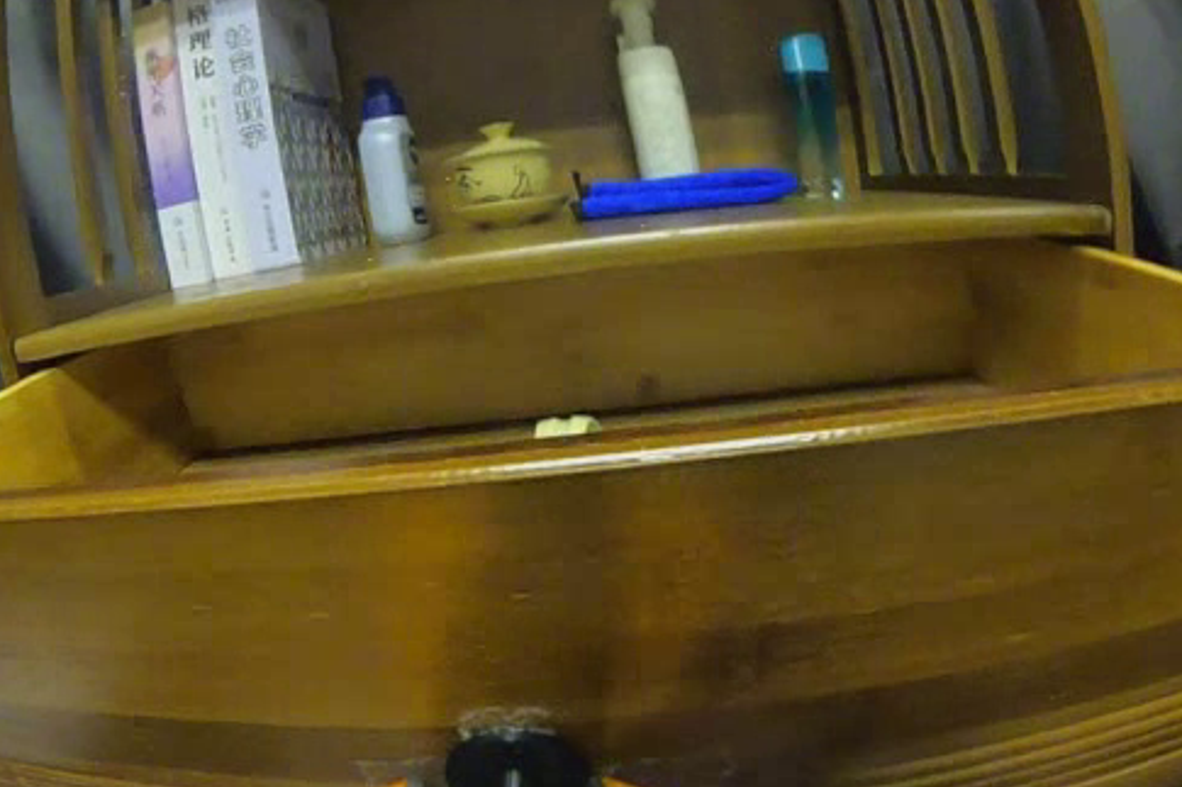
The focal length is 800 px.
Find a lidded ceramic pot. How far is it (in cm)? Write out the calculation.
Pixel: (503, 179)
Edge pixels: (442, 176), (569, 176)
Size in the image = 569 − 442 = 127 px
Real size ≈ 8.9 cm
Distance from the camera = focal length × real size ÷ size in the image = 800 × 8.9 ÷ 127 = 56.1 cm
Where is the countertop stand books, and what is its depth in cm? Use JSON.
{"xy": [230, 135], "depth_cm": 47.1}
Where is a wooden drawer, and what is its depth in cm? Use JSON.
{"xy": [608, 598], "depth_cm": 12.8}
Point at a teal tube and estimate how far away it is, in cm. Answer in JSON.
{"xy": [810, 110], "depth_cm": 50.1}
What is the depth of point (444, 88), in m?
0.606
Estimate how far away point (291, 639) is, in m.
0.139
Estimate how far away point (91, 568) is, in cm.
13.8
